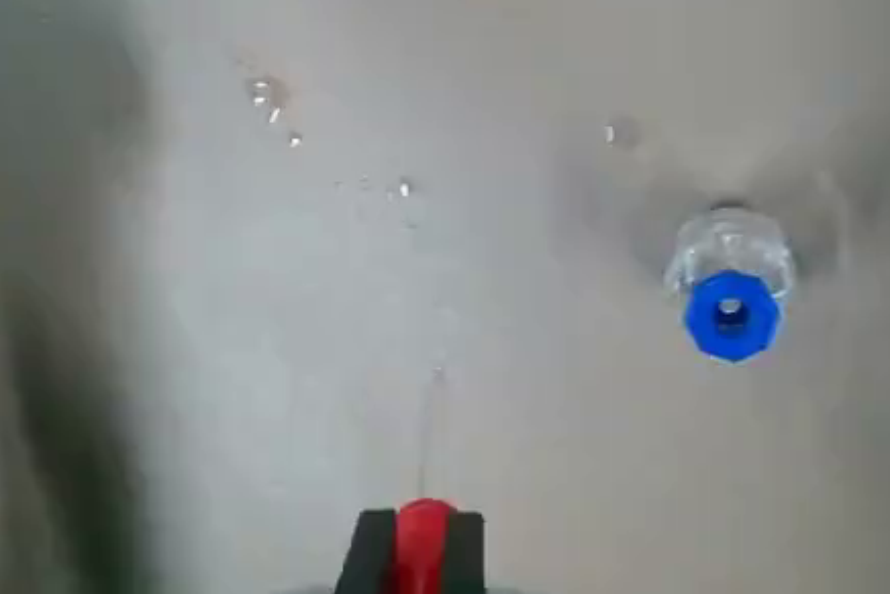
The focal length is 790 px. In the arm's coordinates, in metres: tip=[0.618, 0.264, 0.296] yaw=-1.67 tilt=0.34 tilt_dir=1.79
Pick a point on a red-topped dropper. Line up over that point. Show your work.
Red-topped dropper: pixel (413, 590)
Spot straight below the gripper: (628, 259)
Error right in the picture ≈ 0.006 m (as if seen from straight overhead; perspective puts the point's pixel left of the landing spot)
Error up in the picture ≈ 0.005 m (as if seen from straight overhead; perspective puts the point's pixel below the landing spot)
Picture right, in the arm's axes = (cos(yaw), sin(yaw)) = (cos(-1.67), sin(-1.67)) = (-0.099, -0.995)
Picture up, in the arm's axes = (-sin(yaw), cos(yaw)) = (0.995, -0.099)
Move = error right * picture right + error up * picture up = 0.006 * (-0.099, -0.995) + 0.005 * (0.995, -0.099) = (0.004, -0.006) m
New position = tip + move = (0.618, 0.264) + (0.004, -0.006) = (0.622, 0.258) m
Distance to move = sqrt(0.004^2 + (-0.006)^2) = 0.007 m
Lined up already (within 0.02 m)? 0.007 < 0.02, so yes
